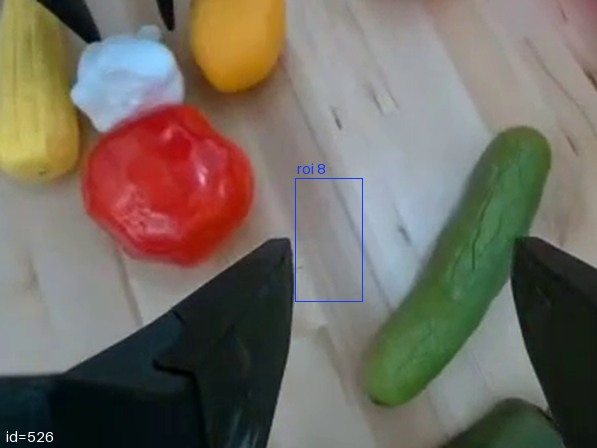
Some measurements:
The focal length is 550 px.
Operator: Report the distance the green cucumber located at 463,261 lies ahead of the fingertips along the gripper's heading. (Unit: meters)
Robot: Around 0.137 metres.
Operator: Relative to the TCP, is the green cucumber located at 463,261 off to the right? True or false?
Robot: True.
